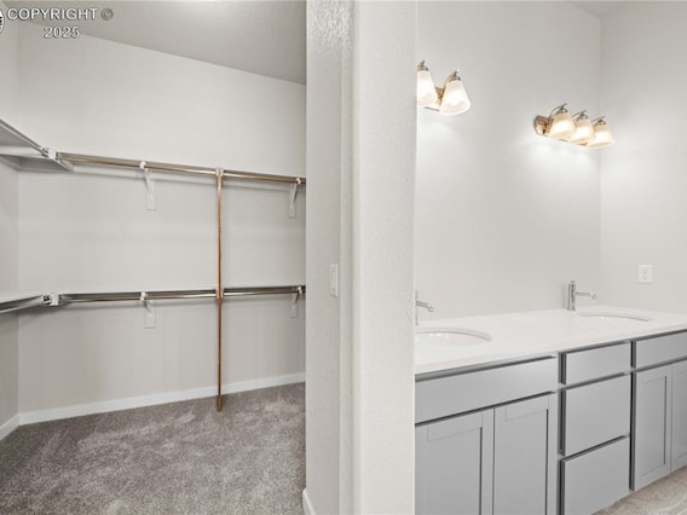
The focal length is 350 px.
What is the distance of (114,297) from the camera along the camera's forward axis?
2.35 metres

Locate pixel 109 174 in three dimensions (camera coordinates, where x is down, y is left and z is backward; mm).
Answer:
(-594, 1679, -2507)

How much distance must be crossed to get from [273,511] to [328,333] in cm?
98

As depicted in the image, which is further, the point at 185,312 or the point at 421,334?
the point at 185,312

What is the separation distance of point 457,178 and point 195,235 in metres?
2.03

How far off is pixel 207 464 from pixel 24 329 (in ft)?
5.12

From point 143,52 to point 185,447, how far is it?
2.78m

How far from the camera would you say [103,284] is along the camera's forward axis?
250 cm

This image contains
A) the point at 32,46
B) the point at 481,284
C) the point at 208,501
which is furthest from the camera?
the point at 32,46

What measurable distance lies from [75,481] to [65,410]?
0.88 meters

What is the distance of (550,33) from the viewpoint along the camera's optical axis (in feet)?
7.15

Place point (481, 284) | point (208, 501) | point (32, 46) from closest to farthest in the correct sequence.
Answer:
point (208, 501) < point (481, 284) < point (32, 46)

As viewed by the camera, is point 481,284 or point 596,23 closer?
point 481,284

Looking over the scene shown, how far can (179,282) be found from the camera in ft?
8.93

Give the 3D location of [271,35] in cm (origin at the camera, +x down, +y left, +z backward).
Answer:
(-158, 51, -246)

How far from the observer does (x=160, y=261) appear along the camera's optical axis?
2.66 meters

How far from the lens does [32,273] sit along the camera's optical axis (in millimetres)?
2311

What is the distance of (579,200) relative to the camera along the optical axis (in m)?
2.26

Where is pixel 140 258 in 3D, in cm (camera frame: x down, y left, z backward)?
(1, 151, -261)

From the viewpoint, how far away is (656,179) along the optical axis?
210 centimetres

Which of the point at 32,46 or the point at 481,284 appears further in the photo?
the point at 32,46

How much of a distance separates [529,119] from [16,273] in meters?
3.38

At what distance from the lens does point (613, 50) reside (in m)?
2.32
